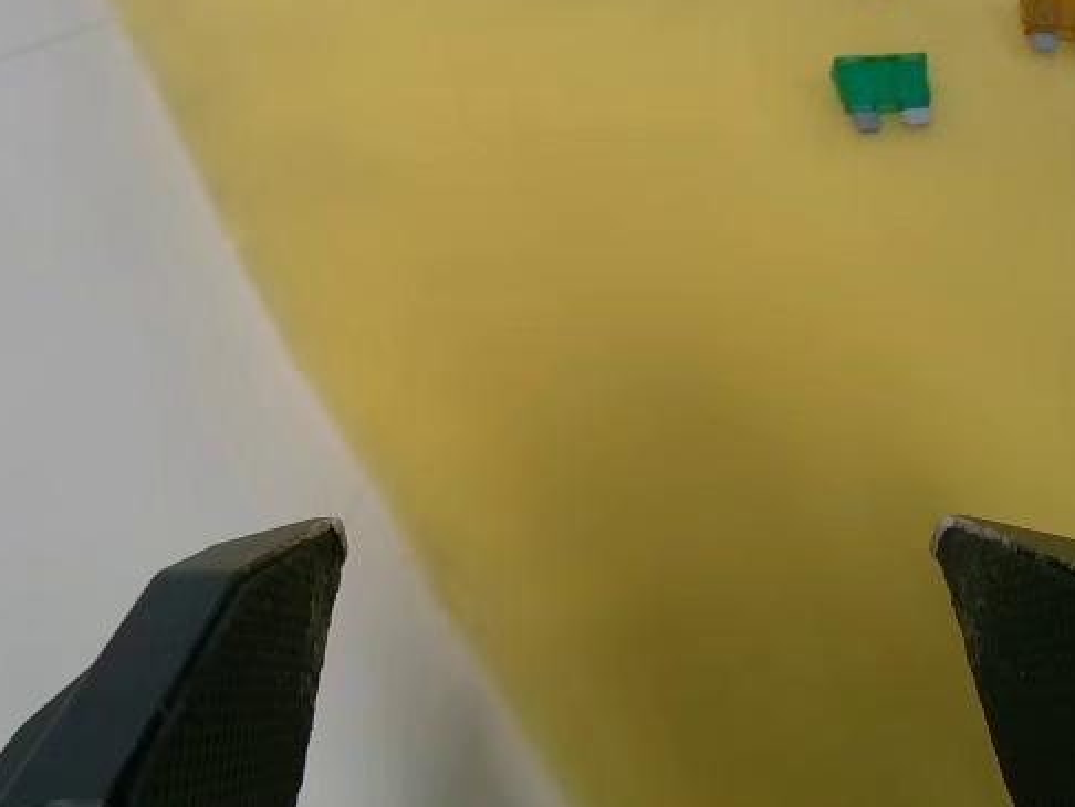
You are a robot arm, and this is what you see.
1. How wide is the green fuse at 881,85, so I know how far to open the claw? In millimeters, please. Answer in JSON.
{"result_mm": 19}
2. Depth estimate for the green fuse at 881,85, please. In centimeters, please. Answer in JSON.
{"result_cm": 17.9}
